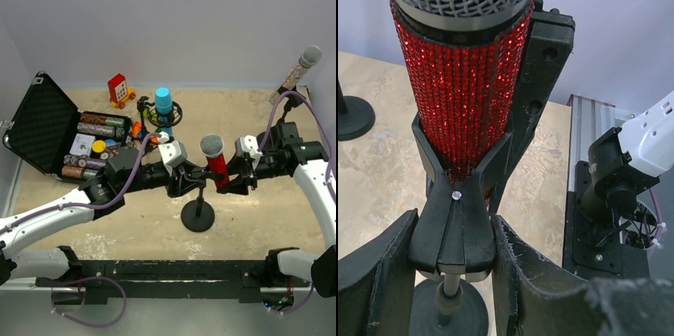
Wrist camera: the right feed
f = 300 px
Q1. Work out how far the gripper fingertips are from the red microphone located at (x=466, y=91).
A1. About 6.6 cm.

